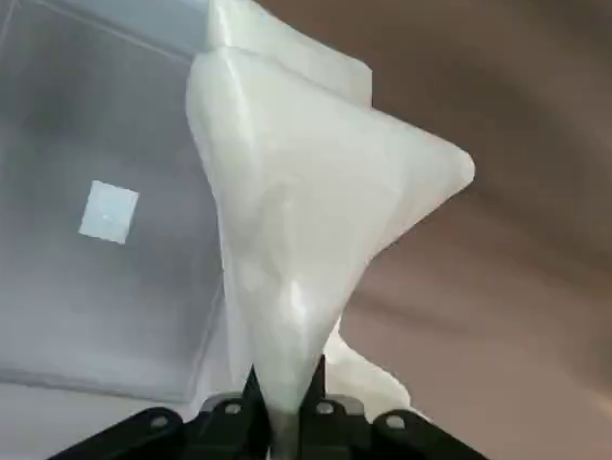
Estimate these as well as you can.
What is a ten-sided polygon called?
A decagon
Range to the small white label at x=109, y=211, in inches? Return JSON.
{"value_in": 13.8}
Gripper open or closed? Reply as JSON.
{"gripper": "closed"}
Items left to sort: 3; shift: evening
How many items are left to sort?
3 items
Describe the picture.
A black gripper pinches a smooth, off-white, flexible-looking item, with a grey panel bearing a small white square on the left and a blurry brown surface on the right.
